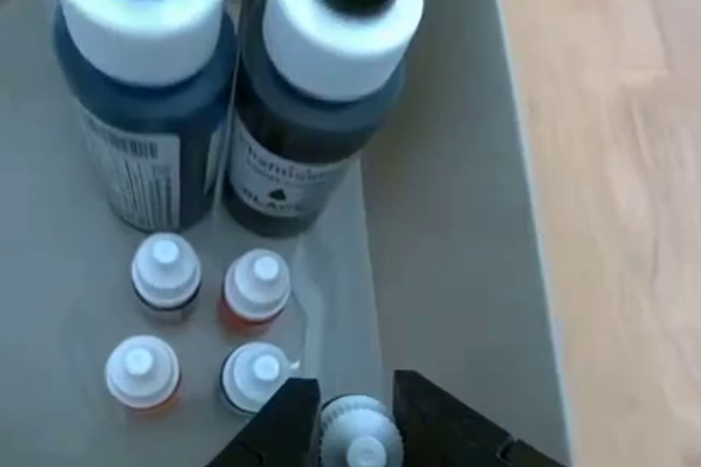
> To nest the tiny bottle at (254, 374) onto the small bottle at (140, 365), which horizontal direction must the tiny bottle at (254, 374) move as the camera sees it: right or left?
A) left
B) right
A
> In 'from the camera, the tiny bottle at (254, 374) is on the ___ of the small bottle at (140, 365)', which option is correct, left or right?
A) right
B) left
A
